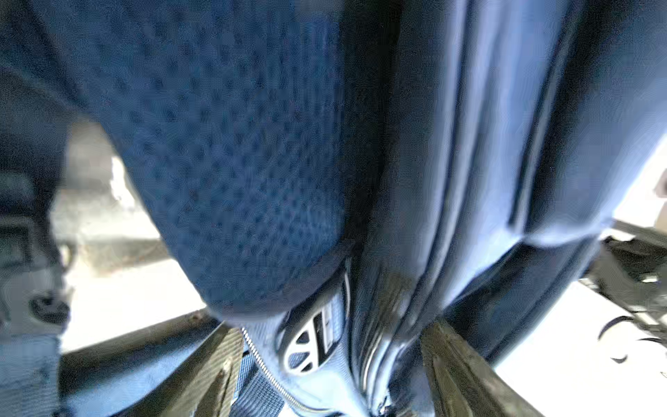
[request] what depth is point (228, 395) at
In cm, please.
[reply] Approximately 8.3 cm.
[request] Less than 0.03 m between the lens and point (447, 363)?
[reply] No.
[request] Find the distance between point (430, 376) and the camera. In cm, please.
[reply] Approximately 8.6 cm.
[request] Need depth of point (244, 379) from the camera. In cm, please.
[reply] Approximately 15.7 cm.
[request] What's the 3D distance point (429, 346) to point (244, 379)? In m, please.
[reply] Approximately 0.136 m.
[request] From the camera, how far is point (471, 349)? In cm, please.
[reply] Approximately 7.1 cm.
